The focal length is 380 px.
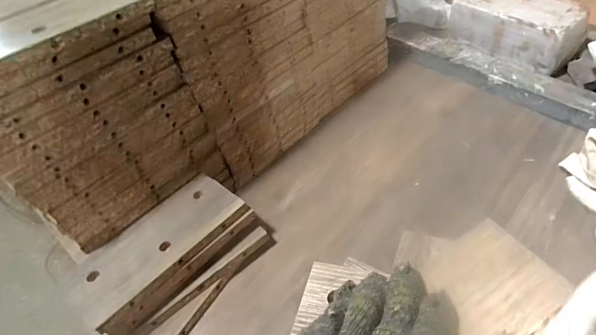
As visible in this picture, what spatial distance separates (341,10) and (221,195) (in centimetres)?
35.9

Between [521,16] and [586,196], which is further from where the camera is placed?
[521,16]

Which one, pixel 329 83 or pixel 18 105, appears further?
pixel 329 83

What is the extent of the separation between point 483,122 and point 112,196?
57.1cm

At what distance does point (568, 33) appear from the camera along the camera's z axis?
0.598 metres

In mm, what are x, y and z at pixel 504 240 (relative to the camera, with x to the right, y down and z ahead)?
(151, 53, 263)

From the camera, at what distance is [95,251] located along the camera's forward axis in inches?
19.17

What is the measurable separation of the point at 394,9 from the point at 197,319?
28.21 inches

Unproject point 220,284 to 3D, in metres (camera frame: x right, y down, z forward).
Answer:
(-0.097, 0.149, 0.497)

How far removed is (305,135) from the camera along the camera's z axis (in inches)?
27.11

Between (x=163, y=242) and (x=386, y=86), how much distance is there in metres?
0.503

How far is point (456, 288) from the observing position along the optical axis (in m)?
0.249

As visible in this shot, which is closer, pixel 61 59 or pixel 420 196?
pixel 61 59

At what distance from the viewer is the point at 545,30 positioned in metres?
0.609

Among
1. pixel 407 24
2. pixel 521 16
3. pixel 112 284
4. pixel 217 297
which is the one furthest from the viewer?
pixel 407 24

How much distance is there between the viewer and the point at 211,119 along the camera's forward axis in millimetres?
532

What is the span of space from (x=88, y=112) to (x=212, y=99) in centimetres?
14.7

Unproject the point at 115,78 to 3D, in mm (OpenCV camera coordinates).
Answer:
(-186, -92, 420)

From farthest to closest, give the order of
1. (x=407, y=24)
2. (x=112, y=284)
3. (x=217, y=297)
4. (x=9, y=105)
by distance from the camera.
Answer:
(x=407, y=24) > (x=217, y=297) > (x=112, y=284) > (x=9, y=105)

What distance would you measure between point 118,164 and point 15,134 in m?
0.102

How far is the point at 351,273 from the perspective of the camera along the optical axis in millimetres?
343

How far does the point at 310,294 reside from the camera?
1.081 feet

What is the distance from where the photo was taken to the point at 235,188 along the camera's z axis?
24.17 inches
